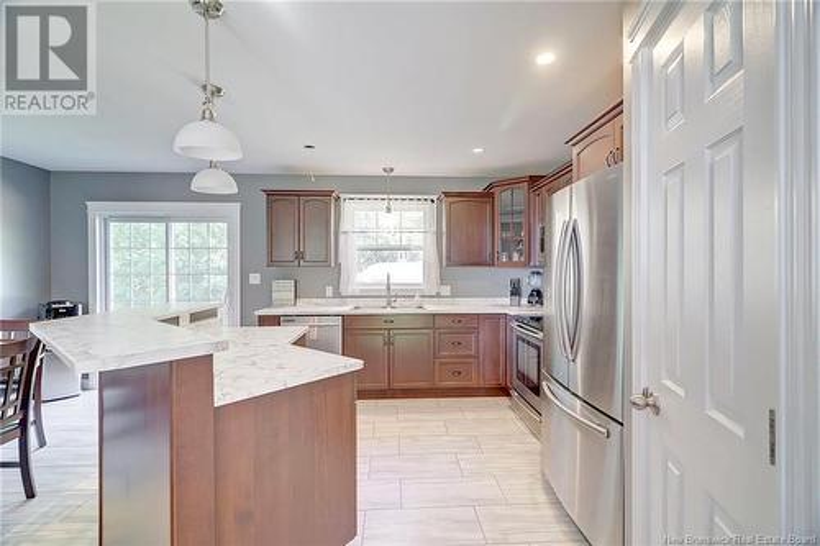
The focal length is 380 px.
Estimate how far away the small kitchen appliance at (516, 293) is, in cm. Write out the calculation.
Endpoints: (515, 278), (515, 305)
Actual size ≈ 34.0 cm
Size in pixels = 305 − 278 = 27 px
Distance from the camera = focal length × actual size / size in pixels = 380 × 34.0 / 27 = 478.5 cm
